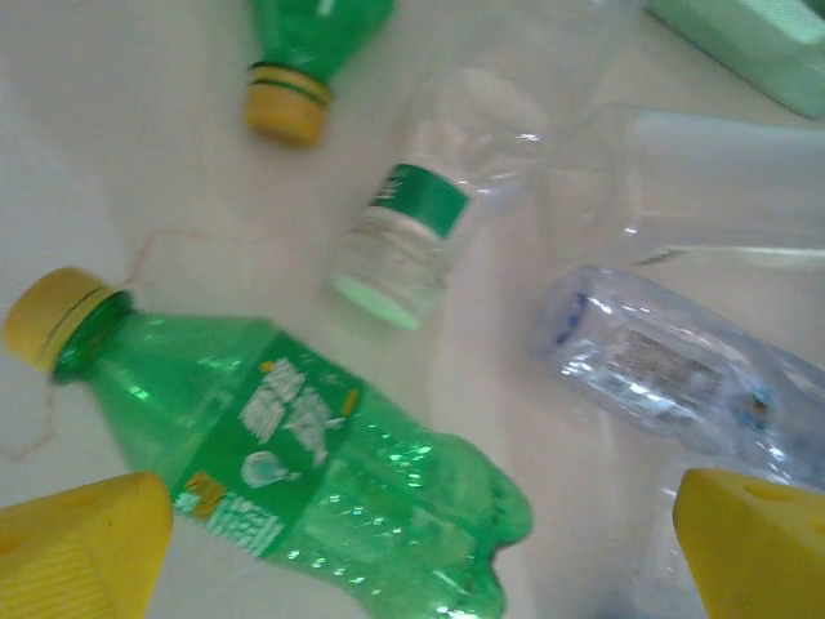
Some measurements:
the green bottle at (x=298, y=466) lateral side relative to the gripper: Left
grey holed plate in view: NO
